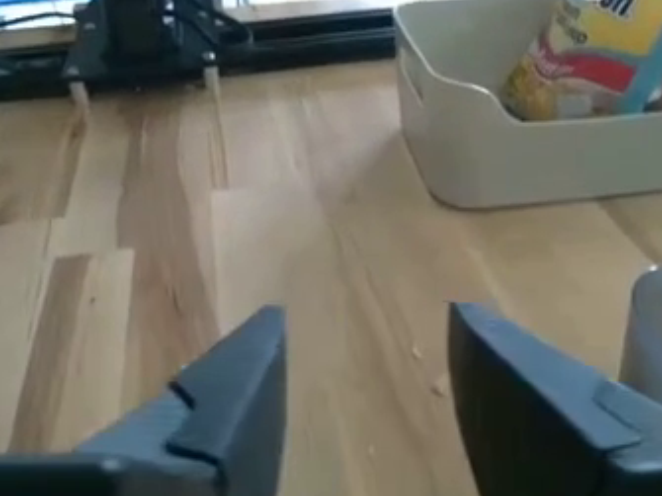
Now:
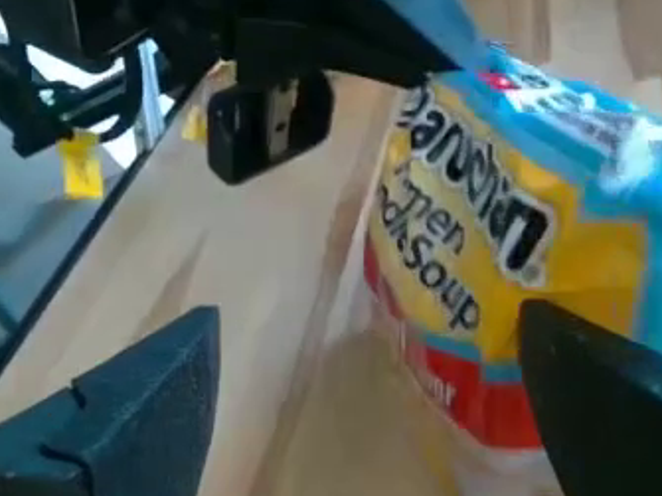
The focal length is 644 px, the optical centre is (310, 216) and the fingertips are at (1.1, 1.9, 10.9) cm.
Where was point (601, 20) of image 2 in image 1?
[109, 191]
